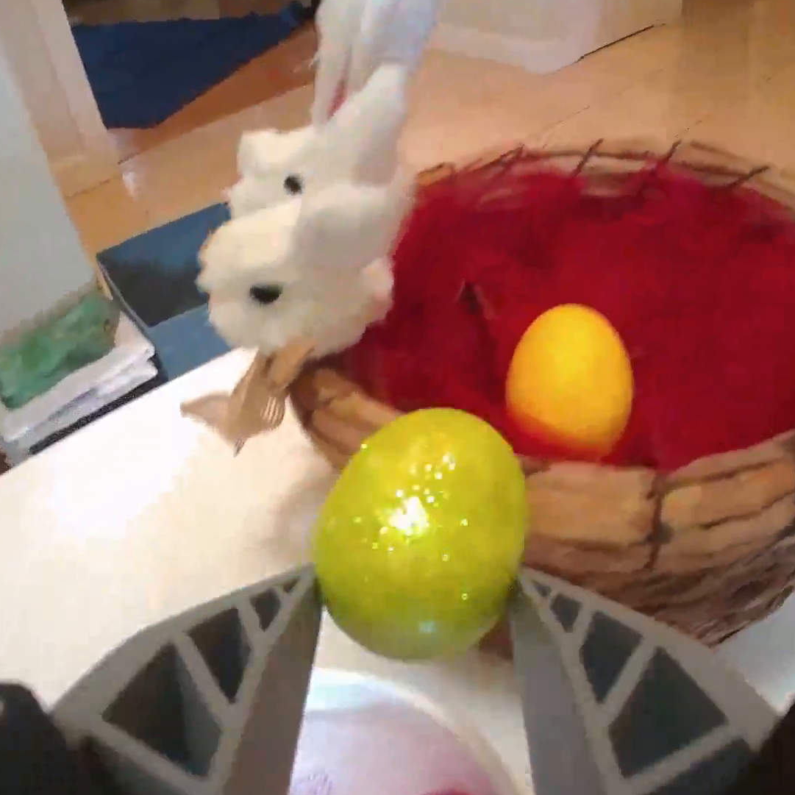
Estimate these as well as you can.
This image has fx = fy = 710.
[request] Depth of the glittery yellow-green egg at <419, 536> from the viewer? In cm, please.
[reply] It's about 11.5 centimetres away.
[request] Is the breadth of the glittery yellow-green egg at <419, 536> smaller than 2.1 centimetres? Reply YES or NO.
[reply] NO
